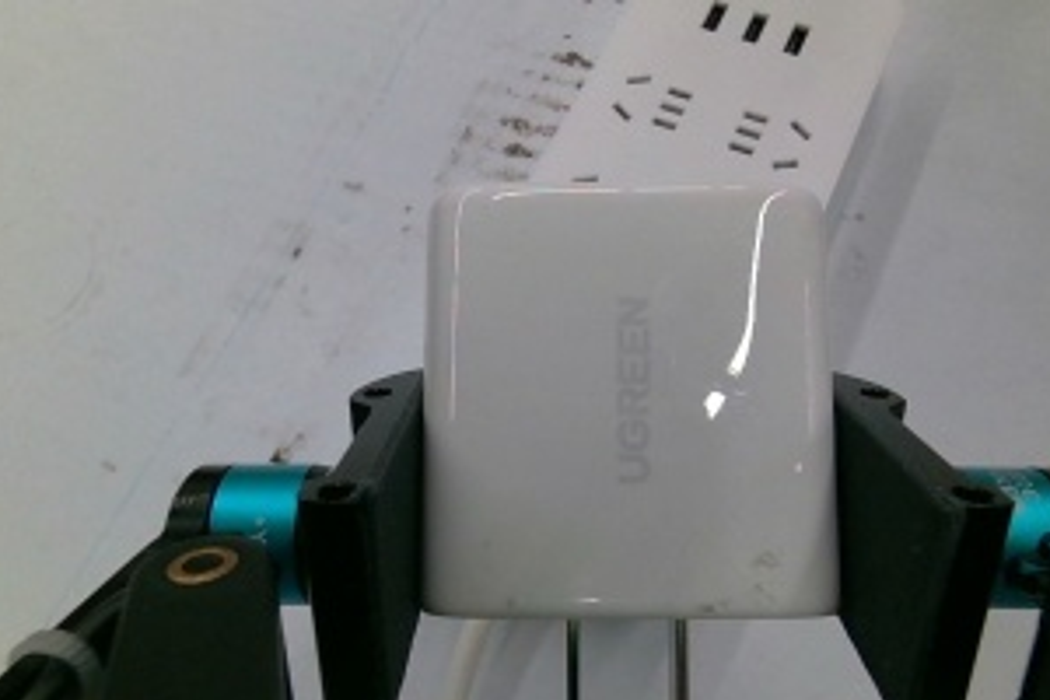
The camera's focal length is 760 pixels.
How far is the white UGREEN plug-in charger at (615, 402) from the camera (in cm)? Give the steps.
True span: about 4.8 cm
Edge pixels: (428, 402), (831, 402)
Span in the image = 831 - 428 = 403 px
Depth = focal length * true span / span in the image = 760 * 4.8 / 403 = 9.1 cm
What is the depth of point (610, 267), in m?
0.090
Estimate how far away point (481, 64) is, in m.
0.288
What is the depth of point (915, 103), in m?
0.266
